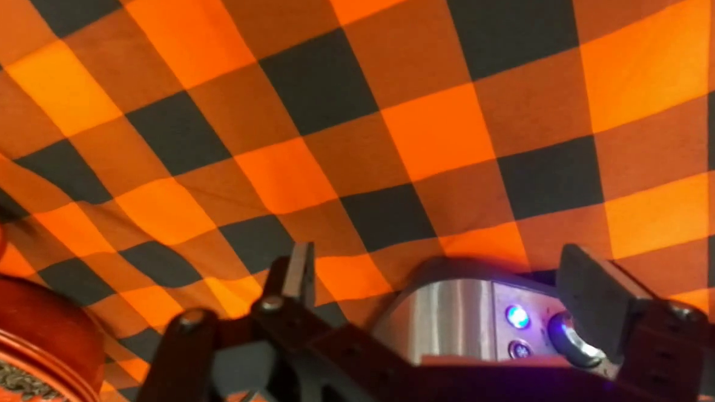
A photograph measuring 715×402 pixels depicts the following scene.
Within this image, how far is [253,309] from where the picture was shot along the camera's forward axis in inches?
4.48

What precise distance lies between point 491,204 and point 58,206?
0.855 ft

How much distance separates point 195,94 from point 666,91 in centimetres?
20.1

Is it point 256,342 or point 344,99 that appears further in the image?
point 344,99

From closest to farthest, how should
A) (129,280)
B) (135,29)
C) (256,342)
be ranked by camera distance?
(256,342) → (135,29) → (129,280)

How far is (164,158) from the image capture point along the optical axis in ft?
0.786

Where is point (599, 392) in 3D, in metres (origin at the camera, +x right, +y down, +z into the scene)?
(0.047, 0.037, 0.086)

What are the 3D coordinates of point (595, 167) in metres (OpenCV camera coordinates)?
(0.107, -0.015, 0.202)

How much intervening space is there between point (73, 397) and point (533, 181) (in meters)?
0.327

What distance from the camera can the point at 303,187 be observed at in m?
0.237

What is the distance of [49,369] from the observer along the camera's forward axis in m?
0.293

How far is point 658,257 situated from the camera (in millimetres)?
228

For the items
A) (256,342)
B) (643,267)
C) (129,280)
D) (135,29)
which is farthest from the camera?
(129,280)

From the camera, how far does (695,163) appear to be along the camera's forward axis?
0.193 metres

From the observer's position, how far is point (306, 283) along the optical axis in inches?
5.28

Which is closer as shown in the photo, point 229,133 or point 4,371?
point 229,133

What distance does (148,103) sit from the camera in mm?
219

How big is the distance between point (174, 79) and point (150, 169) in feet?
0.202

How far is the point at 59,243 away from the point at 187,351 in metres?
0.268

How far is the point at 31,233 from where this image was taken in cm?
30.1

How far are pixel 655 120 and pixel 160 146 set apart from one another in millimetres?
232

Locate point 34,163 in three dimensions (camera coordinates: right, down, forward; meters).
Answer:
(-0.187, -0.022, 0.256)
